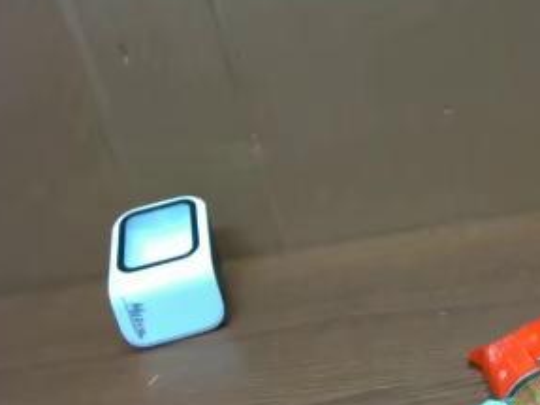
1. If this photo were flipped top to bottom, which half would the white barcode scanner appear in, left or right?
Left
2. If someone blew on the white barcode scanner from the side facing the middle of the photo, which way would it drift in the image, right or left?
Left
